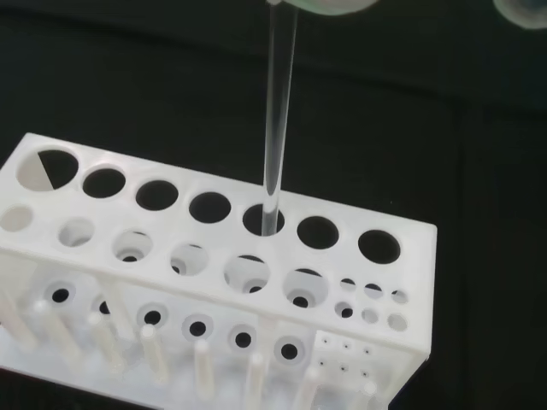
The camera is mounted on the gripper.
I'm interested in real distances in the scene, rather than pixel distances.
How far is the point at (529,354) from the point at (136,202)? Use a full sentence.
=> The straight-line distance between the point at (529,354) and the point at (136,202) is 25.6 cm.
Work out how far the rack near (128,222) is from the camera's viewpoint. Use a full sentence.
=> Relative to the camera, the rack near (128,222) sits at a depth of 25.8 cm.
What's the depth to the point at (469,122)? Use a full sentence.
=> The point at (469,122) has a depth from the camera of 44.8 cm.
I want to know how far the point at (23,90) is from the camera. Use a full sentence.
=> Looking through the camera, the point at (23,90) is about 42.7 cm away.
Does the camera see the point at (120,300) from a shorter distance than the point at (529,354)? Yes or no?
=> Yes
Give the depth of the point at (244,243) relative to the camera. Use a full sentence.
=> The camera depth at the point at (244,243) is 25.5 cm.
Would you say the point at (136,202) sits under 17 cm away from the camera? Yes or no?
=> No
